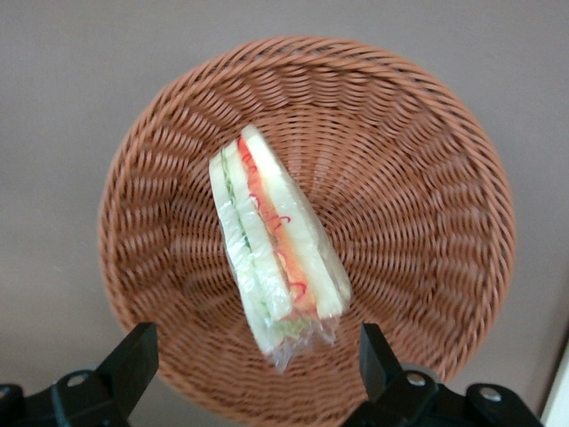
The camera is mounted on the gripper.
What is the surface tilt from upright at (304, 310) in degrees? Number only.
65

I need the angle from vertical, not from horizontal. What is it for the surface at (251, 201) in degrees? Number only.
46

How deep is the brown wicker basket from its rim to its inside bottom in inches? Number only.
1.8

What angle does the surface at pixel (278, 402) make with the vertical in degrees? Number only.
32

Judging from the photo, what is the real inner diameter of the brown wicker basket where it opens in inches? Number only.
10.5

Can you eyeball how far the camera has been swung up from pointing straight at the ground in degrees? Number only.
11

